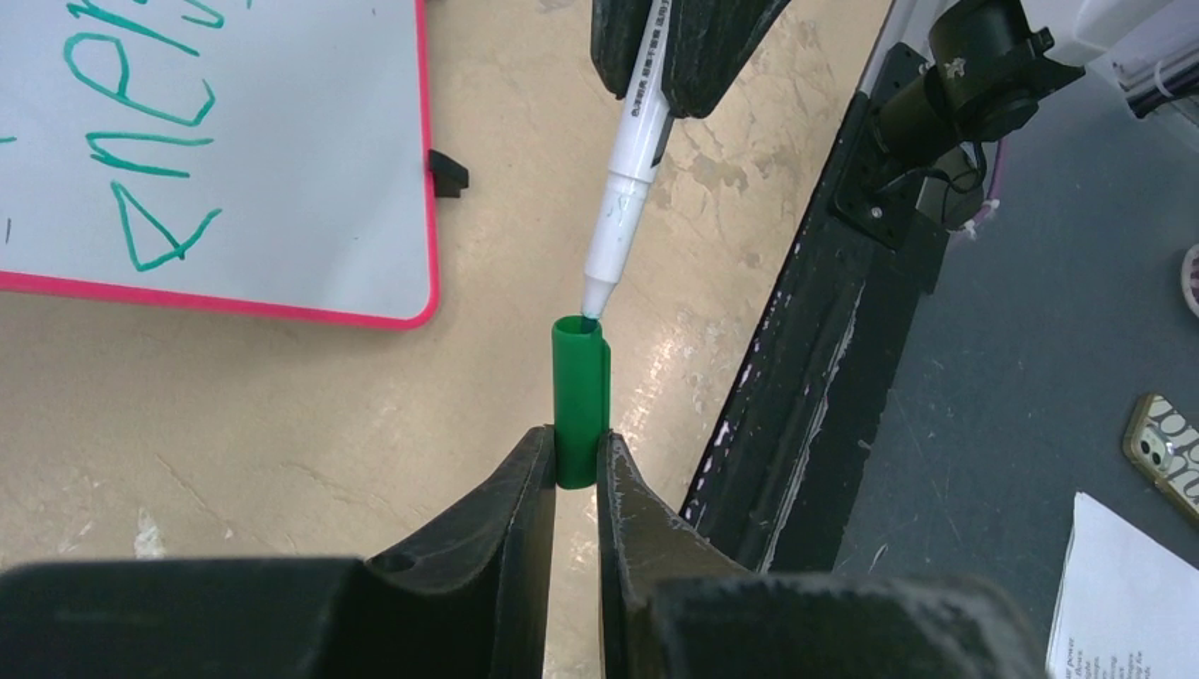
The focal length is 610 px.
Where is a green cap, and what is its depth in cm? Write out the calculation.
Pixel: (580, 347)
Edge pixels: (581, 317), (581, 487)
Span in the image = 487 − 317 = 170 px
True span ≈ 4.0 cm
Distance from the camera = focal length × true span / span in the image = 610 × 4.0 / 170 = 14.4 cm
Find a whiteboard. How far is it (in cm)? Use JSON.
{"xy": [218, 183], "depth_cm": 26.2}
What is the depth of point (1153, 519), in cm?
50.9
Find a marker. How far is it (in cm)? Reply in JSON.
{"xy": [646, 120], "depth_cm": 11.2}
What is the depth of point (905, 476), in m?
0.440
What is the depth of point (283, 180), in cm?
28.5
